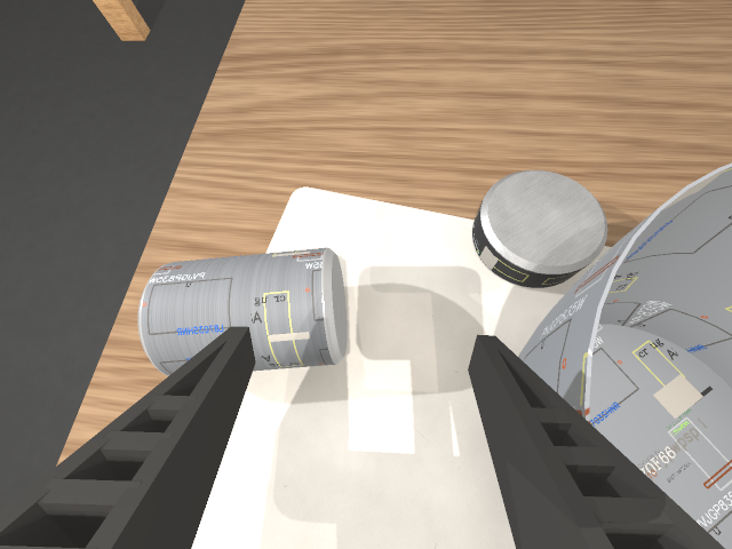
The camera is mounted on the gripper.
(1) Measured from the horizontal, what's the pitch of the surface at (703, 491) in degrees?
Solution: 0
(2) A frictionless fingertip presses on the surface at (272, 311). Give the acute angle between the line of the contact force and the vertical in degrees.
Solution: 19
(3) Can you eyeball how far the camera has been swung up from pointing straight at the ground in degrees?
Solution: 23
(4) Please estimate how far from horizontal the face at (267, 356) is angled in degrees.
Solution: 62
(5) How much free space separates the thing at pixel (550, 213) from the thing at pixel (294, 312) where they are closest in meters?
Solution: 0.104
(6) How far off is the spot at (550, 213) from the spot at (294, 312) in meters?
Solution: 0.186
